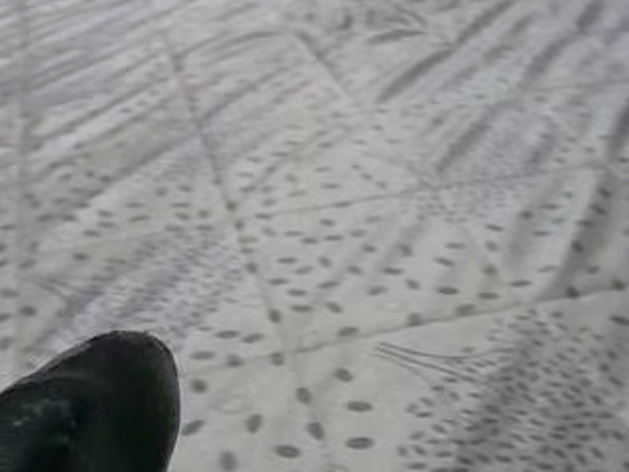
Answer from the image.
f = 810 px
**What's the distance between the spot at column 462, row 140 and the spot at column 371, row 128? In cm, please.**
5.3 centimeters

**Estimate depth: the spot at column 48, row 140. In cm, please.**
47.5 centimeters

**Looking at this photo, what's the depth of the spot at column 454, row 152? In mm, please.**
437 millimeters

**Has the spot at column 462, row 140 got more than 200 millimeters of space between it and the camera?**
yes

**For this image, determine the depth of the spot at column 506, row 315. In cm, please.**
31.1 centimeters

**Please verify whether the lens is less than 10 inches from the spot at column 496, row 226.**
no

